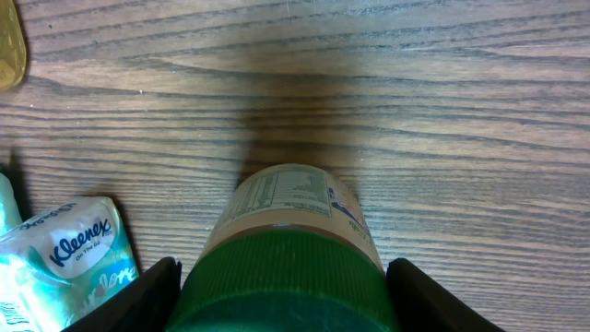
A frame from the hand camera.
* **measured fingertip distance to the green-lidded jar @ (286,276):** 3.2 cm.
